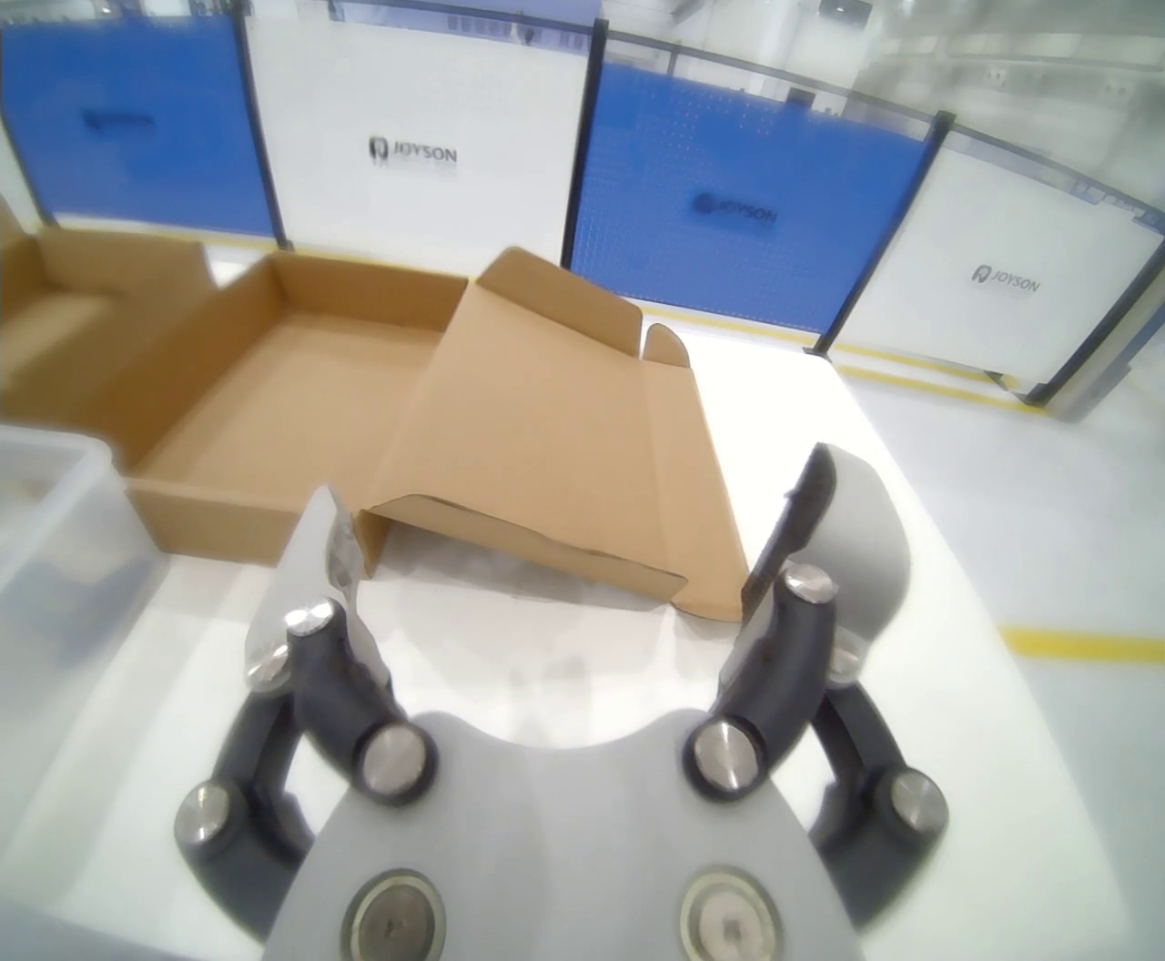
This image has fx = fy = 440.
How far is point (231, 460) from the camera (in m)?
0.334
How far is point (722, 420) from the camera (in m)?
0.465
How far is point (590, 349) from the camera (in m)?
0.474
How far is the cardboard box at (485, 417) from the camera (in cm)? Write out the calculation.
Physical size ~ 48.5 cm
Edges: (119, 373), (711, 445)
Apparent size = sqrt((711 - 119)**2 + (445 - 373)**2) = 596 px
Distance from the camera = focal length * physical size / apparent size = 440 * 48.5 / 596 = 35.8 cm
